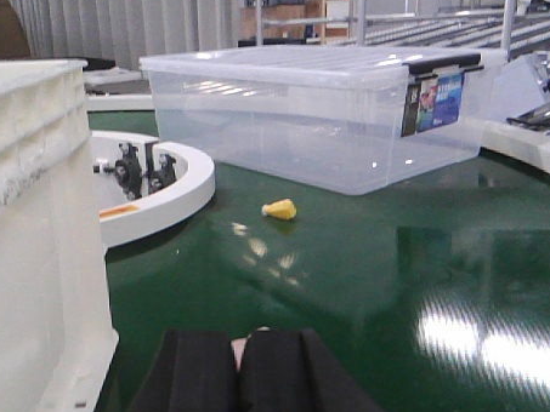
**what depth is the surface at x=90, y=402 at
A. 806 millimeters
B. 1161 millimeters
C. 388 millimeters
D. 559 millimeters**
C.

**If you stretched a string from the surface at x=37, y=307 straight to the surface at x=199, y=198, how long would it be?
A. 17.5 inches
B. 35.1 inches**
A.

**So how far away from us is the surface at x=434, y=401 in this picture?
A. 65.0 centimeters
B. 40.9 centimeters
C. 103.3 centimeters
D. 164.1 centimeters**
B.

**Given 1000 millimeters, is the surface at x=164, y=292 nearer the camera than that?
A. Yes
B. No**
A.

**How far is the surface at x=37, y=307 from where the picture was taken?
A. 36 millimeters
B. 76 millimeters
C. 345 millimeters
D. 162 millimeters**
C.

